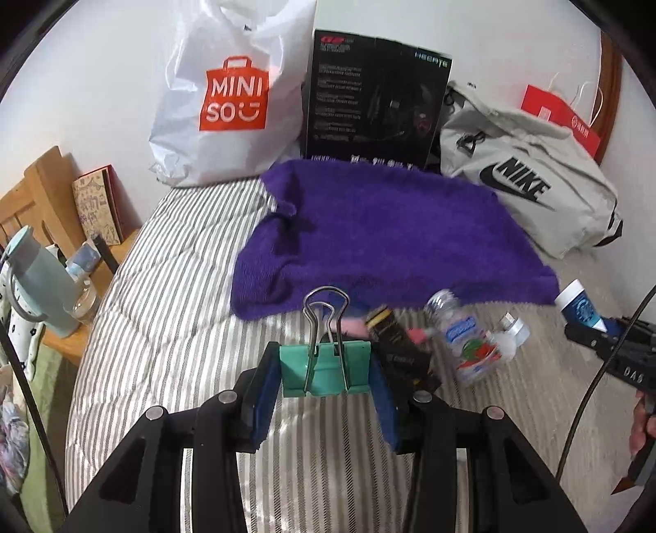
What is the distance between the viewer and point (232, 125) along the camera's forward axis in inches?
10.07

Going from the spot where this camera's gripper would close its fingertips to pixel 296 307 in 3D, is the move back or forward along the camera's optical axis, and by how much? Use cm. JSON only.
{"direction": "forward", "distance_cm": 8.0}

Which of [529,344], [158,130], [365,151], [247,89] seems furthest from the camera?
[365,151]

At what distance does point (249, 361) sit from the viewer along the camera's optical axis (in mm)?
180

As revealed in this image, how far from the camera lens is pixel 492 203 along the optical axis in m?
0.321

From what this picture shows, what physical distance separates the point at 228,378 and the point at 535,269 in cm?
35.8

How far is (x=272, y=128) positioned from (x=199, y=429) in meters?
0.340

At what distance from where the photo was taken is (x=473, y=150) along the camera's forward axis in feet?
1.052

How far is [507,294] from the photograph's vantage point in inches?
8.75

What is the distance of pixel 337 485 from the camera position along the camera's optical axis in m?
0.126

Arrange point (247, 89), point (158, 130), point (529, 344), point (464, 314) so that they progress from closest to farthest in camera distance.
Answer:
point (464, 314) → point (529, 344) → point (247, 89) → point (158, 130)

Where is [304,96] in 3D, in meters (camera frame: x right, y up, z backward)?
(-0.029, 0.275, -0.291)

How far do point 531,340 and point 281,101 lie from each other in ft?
1.357

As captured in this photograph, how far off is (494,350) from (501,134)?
374 millimetres

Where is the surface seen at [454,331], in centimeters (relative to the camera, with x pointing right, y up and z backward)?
(10.1, -3.6, -17.3)

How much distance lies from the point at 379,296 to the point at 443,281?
0.189 ft

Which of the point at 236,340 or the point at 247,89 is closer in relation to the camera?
the point at 236,340

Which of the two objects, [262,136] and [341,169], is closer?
[262,136]

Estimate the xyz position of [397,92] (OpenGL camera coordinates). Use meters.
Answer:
(0.109, 0.287, -0.284)

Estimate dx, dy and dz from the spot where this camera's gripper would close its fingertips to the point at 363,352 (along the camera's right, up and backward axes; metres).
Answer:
(0.018, 0.004, 0.022)

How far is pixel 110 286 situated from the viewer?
0.214m

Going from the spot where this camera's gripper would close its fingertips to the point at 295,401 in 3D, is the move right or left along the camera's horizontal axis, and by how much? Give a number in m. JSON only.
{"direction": "left", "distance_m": 0.020}

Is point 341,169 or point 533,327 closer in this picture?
point 533,327

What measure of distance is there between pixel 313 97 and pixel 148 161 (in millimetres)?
407

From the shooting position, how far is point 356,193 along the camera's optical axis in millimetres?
328

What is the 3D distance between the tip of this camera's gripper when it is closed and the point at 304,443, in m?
0.075

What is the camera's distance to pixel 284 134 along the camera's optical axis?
12.30 inches
